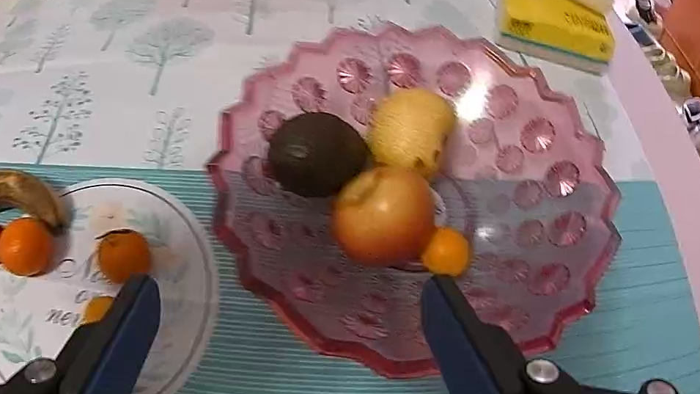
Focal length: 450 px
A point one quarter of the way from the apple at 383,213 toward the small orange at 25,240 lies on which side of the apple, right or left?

left

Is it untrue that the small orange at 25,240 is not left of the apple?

yes

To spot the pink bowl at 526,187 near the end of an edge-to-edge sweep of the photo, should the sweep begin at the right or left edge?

left

